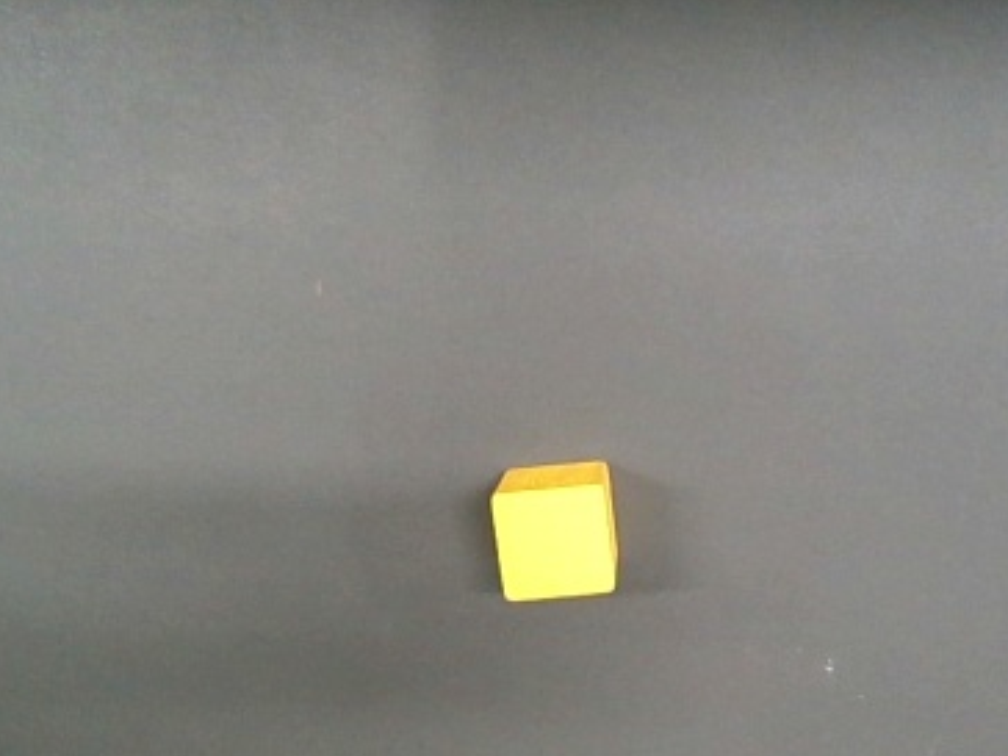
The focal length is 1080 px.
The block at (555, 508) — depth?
47.3 cm
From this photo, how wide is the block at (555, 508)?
5.3 cm
